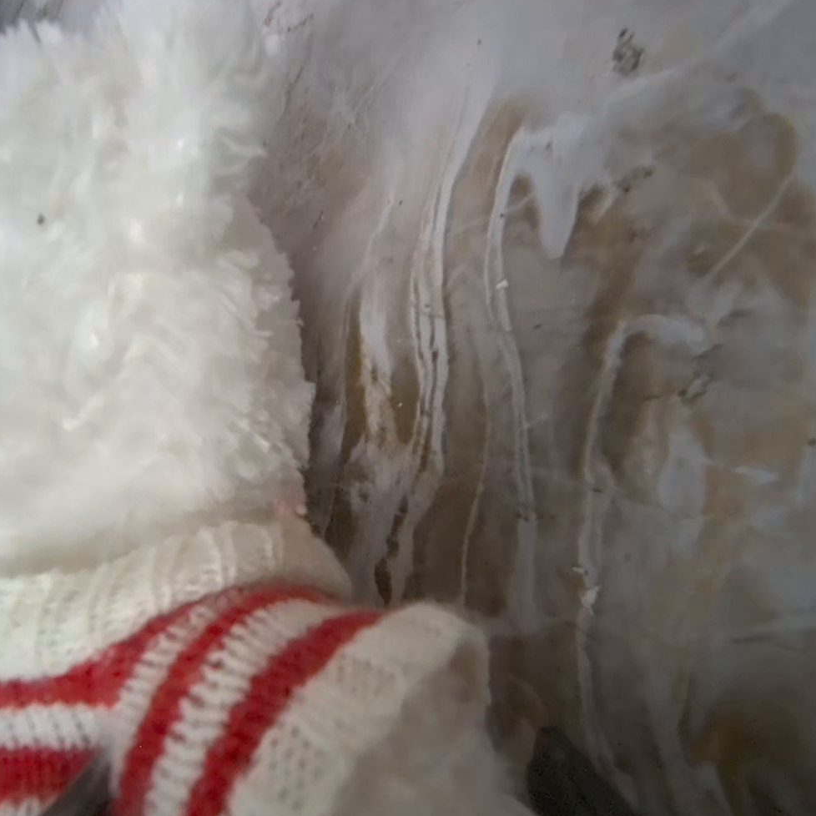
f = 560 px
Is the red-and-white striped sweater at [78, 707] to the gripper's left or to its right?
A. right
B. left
B
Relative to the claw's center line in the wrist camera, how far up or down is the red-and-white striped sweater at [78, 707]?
0.016 meters up
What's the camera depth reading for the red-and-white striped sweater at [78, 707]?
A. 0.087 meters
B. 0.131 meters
A
